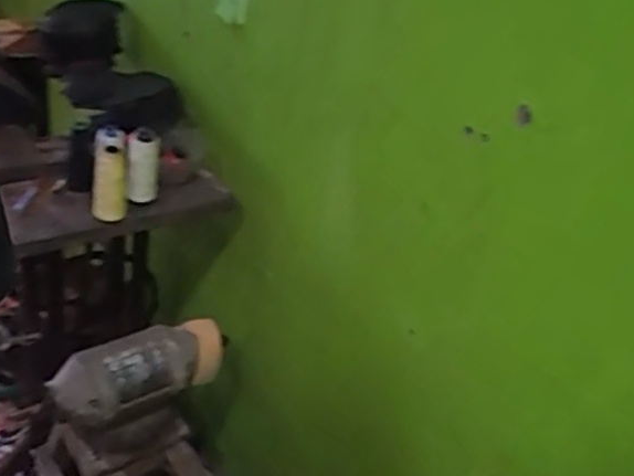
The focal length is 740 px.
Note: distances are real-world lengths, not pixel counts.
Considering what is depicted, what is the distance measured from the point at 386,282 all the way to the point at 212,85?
49.0 cm

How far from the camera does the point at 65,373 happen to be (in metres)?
1.141

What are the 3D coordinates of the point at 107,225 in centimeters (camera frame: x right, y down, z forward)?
(-31.8, -1.8, 110.3)

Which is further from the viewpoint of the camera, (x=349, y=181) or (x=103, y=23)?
(x=103, y=23)

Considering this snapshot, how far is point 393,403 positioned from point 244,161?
1.524 feet

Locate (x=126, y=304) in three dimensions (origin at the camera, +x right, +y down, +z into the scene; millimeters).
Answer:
(-404, 141, 1542)

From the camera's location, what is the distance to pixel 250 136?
1194 mm

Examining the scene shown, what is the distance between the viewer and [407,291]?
3.273 ft

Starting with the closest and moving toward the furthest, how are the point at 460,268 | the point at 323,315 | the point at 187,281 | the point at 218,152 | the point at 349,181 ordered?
the point at 460,268, the point at 349,181, the point at 323,315, the point at 218,152, the point at 187,281

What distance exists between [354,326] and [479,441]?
0.247m

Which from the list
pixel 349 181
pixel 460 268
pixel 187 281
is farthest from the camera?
pixel 187 281

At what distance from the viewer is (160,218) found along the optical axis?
1126 millimetres

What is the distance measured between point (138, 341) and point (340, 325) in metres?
0.342

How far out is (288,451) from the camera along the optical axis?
4.404ft

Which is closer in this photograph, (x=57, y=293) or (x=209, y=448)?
(x=57, y=293)

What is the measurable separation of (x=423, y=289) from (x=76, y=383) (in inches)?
22.18

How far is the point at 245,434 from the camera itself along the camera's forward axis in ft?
4.822

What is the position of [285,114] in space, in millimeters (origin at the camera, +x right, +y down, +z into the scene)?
(-47, -184, 1092)

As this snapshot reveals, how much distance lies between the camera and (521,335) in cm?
86.0

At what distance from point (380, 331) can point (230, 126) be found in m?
0.449

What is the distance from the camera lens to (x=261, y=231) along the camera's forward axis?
123.6cm

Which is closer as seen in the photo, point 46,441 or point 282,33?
point 282,33

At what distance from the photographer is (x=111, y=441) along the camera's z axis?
121.8cm
